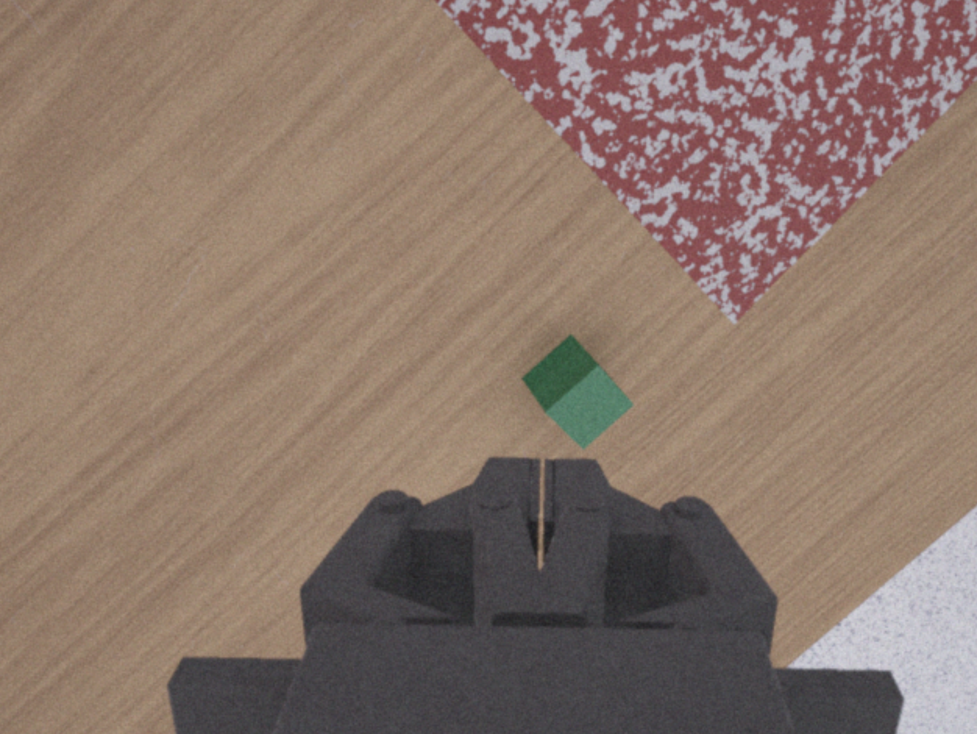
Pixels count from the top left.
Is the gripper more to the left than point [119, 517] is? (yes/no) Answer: No
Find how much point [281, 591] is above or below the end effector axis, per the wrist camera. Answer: 0.116 m down
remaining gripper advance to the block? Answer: 0.139 m
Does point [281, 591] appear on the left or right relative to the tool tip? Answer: Left
